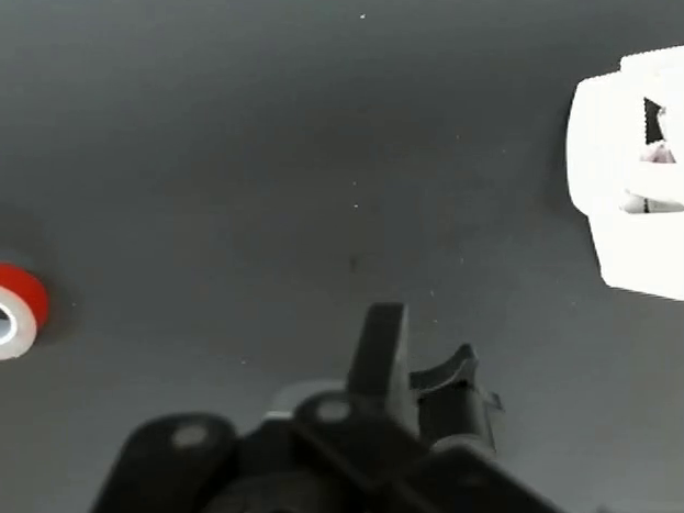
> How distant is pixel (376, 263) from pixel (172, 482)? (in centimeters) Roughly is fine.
40 centimeters
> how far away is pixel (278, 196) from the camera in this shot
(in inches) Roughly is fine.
19 inches
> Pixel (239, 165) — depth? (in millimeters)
472 millimeters
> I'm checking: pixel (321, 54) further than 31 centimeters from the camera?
yes
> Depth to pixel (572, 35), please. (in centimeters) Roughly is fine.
43 centimeters
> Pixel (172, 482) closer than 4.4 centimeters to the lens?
no
